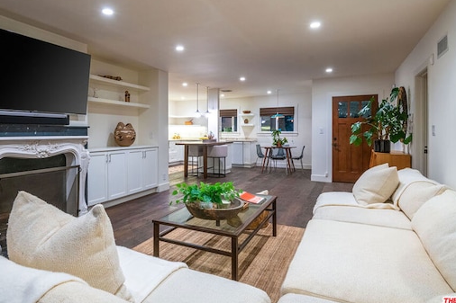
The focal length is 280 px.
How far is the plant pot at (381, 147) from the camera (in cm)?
433.6
